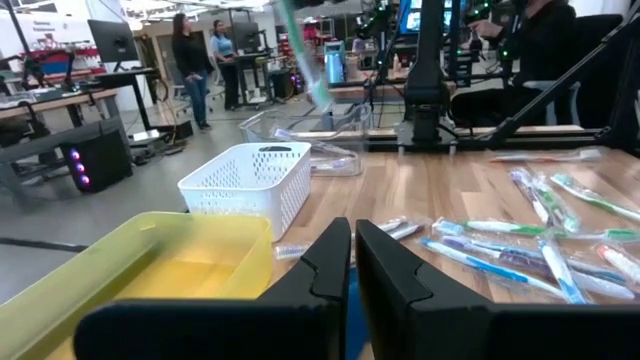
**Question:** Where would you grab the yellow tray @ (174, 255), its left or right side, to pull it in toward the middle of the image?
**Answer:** Right.

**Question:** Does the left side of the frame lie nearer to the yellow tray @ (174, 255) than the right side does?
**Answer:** Yes.

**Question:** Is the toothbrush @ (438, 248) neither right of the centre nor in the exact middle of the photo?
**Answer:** No.

